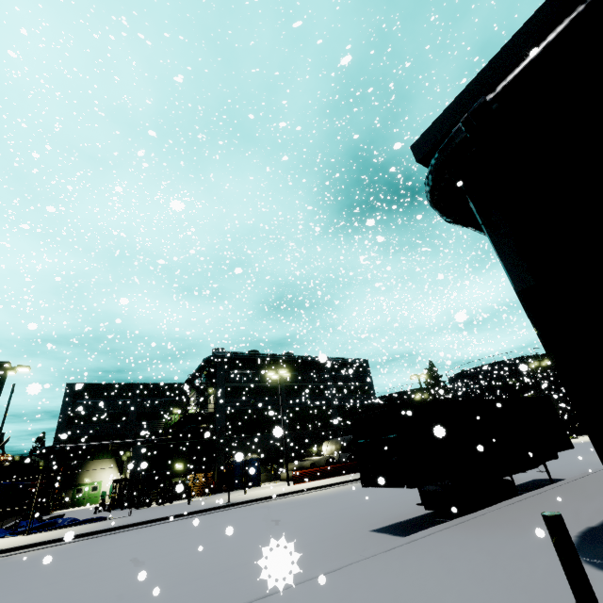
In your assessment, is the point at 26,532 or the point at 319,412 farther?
the point at 319,412

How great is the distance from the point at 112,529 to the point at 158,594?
41.1 ft

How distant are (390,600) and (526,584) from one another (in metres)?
2.07

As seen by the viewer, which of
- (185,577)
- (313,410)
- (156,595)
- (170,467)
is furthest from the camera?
(313,410)

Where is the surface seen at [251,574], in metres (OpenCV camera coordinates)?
(-1.24, 6.70, 7.41)

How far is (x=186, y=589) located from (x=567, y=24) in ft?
47.3

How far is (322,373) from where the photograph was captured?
145ft

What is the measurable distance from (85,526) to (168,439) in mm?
26812

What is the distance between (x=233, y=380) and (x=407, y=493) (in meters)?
25.4

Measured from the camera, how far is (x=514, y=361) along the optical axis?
161 feet

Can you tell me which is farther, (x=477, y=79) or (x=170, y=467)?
(x=170, y=467)

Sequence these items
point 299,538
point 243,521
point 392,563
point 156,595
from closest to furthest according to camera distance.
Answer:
point 392,563 → point 156,595 → point 299,538 → point 243,521

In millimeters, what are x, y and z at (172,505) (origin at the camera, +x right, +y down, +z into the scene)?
(-10457, 16586, 24516)

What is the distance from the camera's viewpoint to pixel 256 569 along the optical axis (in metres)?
7.69

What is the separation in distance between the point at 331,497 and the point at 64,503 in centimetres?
3755

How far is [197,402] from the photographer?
43.2 m

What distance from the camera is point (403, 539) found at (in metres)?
7.41

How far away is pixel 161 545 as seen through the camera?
38.2 feet

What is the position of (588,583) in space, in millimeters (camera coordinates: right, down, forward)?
(3152, 3100, 3312)

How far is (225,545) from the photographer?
408 inches

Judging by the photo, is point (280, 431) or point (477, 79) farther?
point (477, 79)

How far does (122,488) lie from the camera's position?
29.3 m

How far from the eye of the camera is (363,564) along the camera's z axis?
624 centimetres
